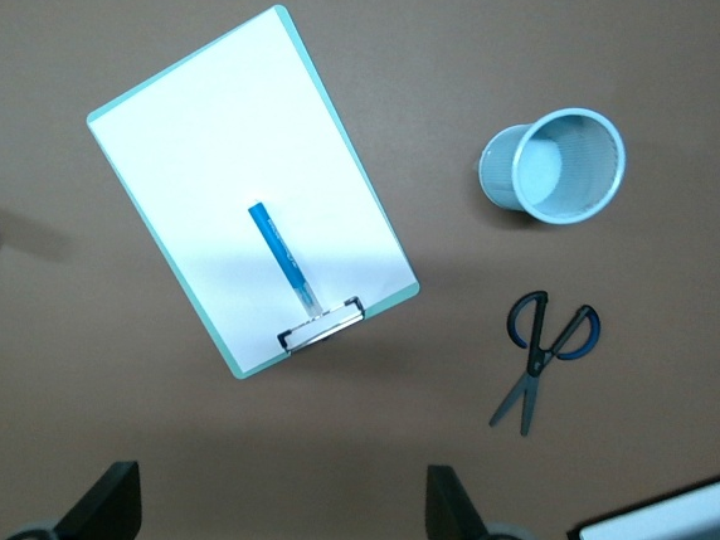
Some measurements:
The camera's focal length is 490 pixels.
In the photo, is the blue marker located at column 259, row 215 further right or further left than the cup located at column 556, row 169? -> left
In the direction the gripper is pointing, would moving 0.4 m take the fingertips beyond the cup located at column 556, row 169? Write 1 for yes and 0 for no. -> 1
